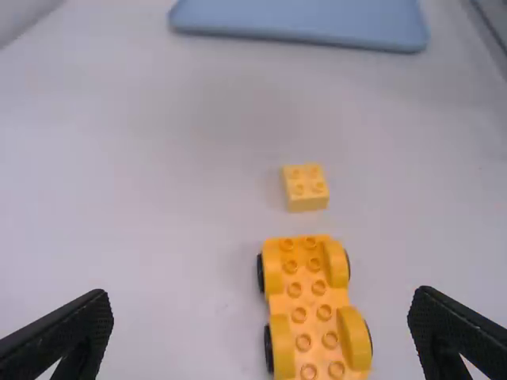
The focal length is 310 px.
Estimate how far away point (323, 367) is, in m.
0.171
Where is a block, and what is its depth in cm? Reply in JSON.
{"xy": [306, 191], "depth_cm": 25.1}
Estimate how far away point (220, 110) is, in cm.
34.2
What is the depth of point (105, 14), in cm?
48.3
